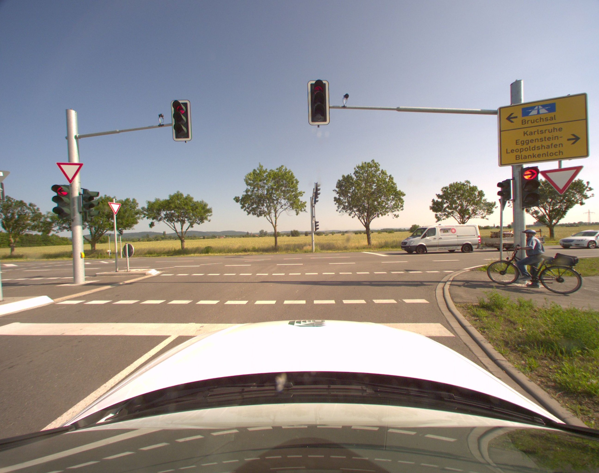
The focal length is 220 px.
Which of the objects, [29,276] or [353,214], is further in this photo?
[353,214]

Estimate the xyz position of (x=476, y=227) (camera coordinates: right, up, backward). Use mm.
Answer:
(13710, 582, -17785)

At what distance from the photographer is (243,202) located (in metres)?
30.3

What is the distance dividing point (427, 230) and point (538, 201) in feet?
103

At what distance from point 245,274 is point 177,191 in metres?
29.6

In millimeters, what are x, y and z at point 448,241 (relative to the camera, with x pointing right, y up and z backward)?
(11384, -523, -17664)

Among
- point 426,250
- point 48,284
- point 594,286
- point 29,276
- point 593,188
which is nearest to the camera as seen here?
point 594,286

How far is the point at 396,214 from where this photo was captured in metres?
32.9

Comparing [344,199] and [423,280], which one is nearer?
[423,280]

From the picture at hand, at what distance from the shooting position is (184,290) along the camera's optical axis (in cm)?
664

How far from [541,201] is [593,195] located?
6.97 m

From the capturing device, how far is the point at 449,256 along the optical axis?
14.8 metres

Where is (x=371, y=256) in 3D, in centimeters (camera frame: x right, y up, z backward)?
(519, -157, -1702)

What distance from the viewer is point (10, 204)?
120 ft

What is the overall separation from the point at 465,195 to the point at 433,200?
16.3ft

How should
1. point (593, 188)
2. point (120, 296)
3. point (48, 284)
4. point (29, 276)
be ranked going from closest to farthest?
point (120, 296), point (48, 284), point (29, 276), point (593, 188)

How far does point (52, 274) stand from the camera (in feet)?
36.4

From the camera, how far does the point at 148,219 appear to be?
3070 cm

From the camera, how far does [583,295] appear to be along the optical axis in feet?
18.3

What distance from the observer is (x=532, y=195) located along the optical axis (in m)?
33.5

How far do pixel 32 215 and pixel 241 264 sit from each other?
47882mm

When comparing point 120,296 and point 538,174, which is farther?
point 538,174

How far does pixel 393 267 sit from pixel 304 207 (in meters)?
24.6
